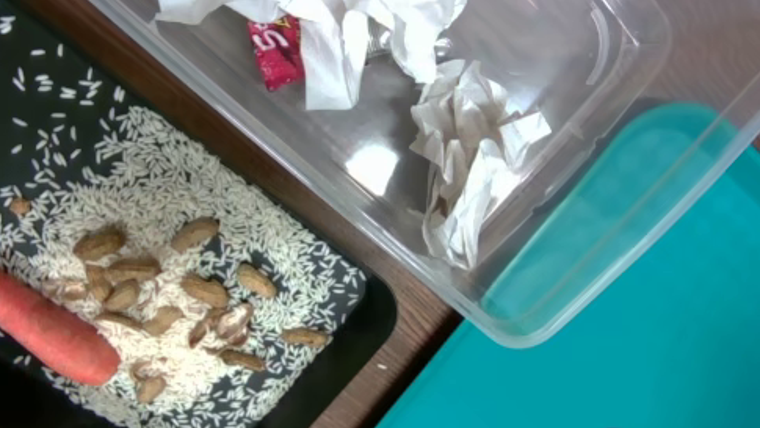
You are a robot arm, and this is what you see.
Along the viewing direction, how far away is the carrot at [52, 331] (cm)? 26.8cm.
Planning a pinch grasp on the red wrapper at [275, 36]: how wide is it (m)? 0.020m.
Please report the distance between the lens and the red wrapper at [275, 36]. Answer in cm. 22.5cm.
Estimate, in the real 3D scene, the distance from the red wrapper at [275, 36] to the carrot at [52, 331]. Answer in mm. 189mm.
